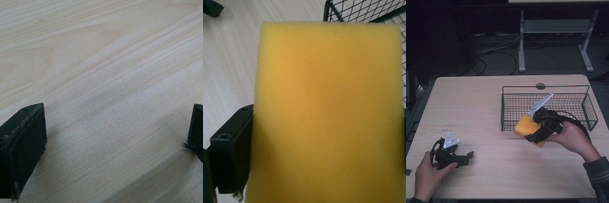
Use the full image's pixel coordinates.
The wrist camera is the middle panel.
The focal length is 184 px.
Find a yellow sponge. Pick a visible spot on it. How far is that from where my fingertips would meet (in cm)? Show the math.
Where the fingertips would meet: at (319, 115), depth: about 11.2 cm
Yellow sponge: at (329, 110), depth: about 8.1 cm
Ahead = object depth - fingertip depth = 8.1 - 11.2 = -3.1 cm
Right of the fingertips: about 0.2 cm
Down from the fingertips: about -0.5 cm
Distance = sqrt(ahead^2 + right^2 + down^2) = sqrt((-3.1)^2 + 0.2^2 + (-0.5)^2) = 3.1 cm
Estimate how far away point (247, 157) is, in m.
0.078
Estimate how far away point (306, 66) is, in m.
0.083
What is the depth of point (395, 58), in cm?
8.6
